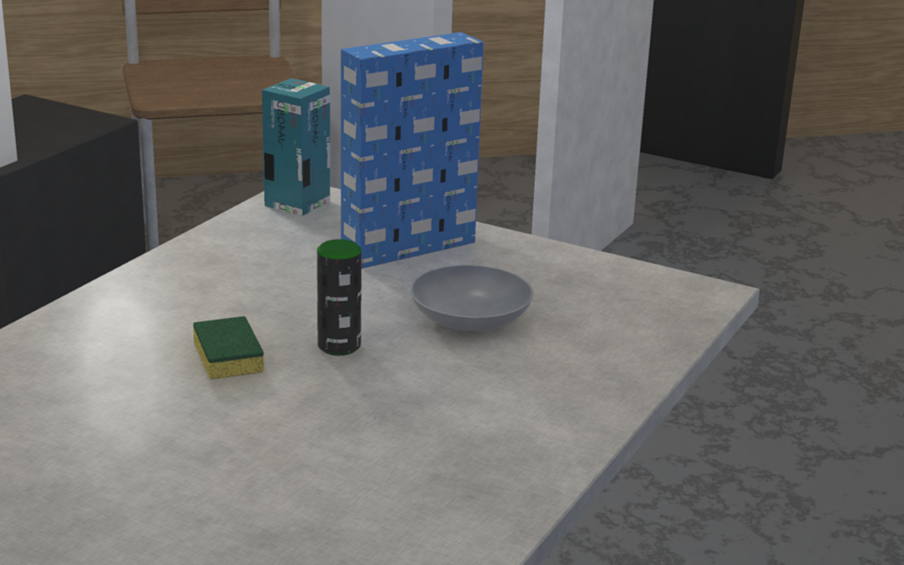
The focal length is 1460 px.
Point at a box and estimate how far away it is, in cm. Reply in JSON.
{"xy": [296, 146], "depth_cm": 211.1}
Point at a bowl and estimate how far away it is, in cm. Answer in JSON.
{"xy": [471, 296], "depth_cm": 190.3}
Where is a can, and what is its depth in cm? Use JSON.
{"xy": [339, 296], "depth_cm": 172.0}
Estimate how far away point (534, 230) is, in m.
3.640
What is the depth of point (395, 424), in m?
1.615
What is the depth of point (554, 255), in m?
2.053
